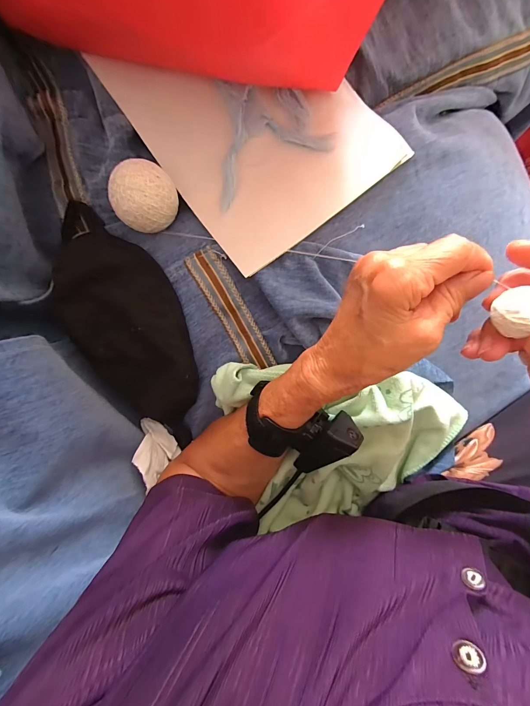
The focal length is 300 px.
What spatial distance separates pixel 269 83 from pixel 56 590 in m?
0.453

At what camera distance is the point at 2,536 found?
210 millimetres

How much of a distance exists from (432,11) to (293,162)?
0.624ft

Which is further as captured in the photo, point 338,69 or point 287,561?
point 338,69

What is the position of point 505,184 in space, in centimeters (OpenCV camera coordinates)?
(24.9, -17.4, 31.5)

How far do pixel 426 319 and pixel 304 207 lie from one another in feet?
0.548

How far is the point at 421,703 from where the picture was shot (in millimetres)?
122

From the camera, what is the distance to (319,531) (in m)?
0.229

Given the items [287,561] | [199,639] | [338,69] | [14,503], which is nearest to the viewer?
[199,639]

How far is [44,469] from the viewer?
0.242 metres

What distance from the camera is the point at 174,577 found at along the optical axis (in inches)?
6.97

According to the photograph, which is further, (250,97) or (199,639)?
(250,97)

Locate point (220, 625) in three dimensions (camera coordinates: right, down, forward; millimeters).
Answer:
(-24, 149, 160)

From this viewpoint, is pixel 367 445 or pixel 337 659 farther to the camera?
pixel 367 445

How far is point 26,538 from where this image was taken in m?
0.223

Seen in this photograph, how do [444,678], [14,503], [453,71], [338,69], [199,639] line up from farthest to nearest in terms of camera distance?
[453,71] > [338,69] > [14,503] > [199,639] > [444,678]

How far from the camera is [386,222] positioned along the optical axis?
0.289 metres

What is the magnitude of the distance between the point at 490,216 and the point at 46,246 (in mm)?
438

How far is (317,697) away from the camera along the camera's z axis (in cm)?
12.8

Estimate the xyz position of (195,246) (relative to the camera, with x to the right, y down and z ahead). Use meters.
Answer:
(-0.064, -0.098, 0.287)

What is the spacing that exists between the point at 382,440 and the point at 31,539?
11.65 inches

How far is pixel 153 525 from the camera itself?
225 millimetres

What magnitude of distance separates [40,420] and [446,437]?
37.9cm
